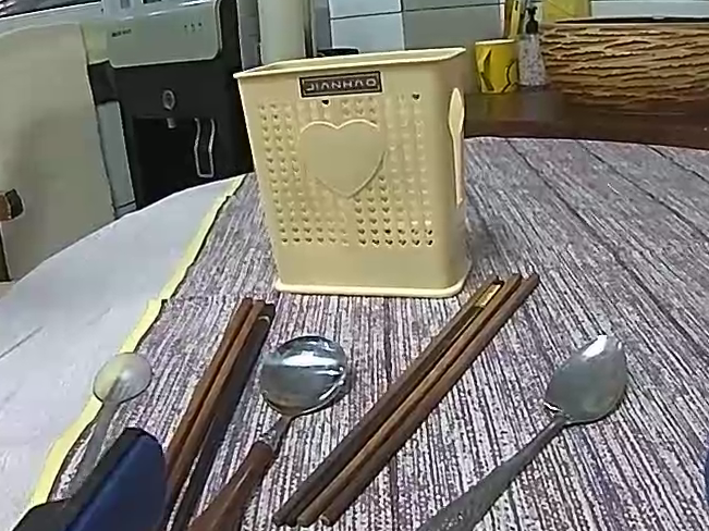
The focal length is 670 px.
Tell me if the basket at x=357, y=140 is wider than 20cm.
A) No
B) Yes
A
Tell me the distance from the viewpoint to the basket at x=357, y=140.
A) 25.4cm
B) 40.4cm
B
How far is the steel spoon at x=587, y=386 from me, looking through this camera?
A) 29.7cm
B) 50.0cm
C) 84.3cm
A
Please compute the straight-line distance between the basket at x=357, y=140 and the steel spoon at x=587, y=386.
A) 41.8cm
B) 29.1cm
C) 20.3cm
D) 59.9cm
C
